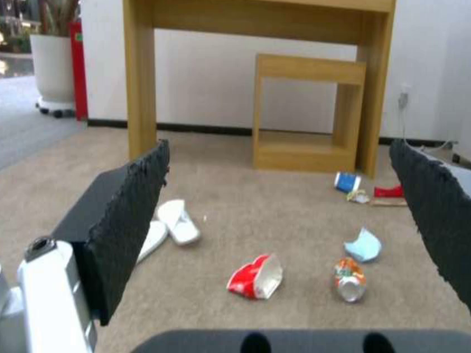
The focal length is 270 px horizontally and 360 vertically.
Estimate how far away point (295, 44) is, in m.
1.932
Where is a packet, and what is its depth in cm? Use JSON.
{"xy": [256, 277], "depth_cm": 68.2}
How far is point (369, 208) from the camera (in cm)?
116.5
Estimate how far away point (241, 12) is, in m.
1.608
